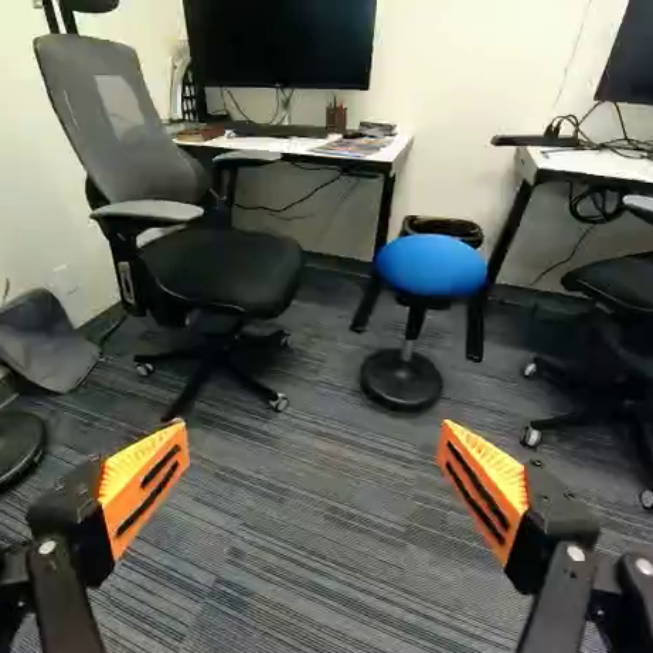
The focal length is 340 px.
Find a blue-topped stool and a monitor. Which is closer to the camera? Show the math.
Blue-topped stool: pixel (431, 269), depth: about 91.7 cm
Monitor: pixel (250, 43), depth: about 130.4 cm
Comparison: 91.7 < 130.4
Closer: blue-topped stool
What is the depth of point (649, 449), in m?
1.042
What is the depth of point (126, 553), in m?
0.897
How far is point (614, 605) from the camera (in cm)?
9.7
